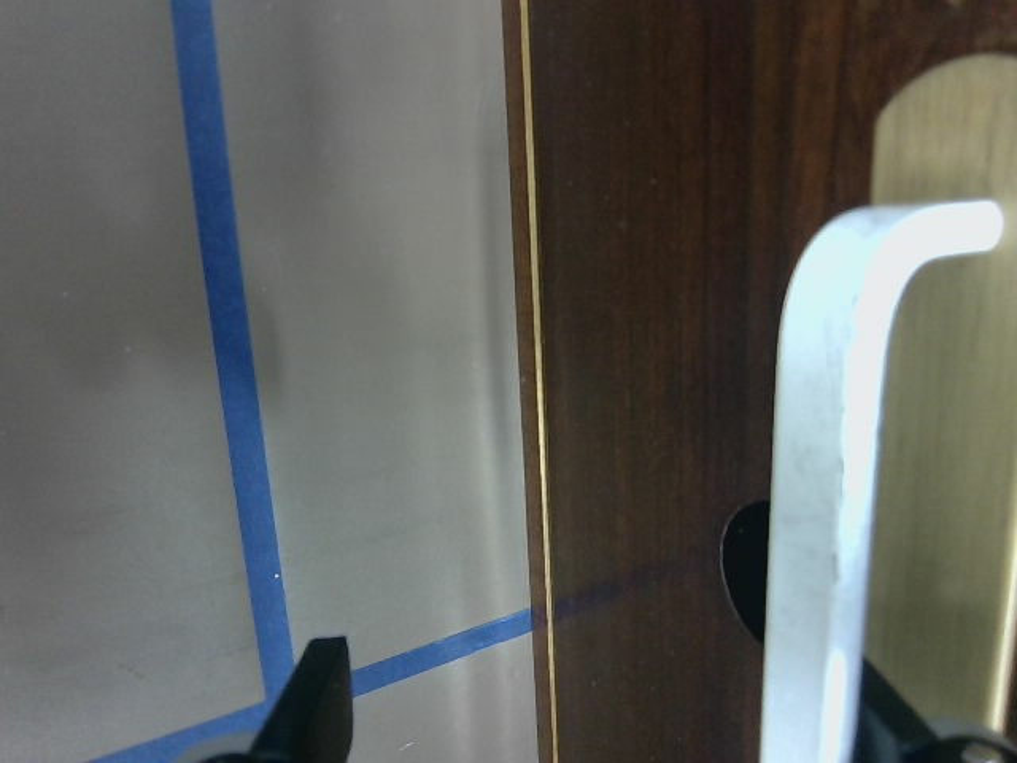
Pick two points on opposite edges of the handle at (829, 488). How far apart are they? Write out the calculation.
Physical size: about 8.2 cm
Edges: (763, 719), (910, 207)
Size in the image = sqrt((910 - 763)^2 + (719 - 207)^2) = 533 px
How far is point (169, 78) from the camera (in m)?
0.191
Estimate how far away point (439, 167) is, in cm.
23.3
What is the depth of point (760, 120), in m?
0.150
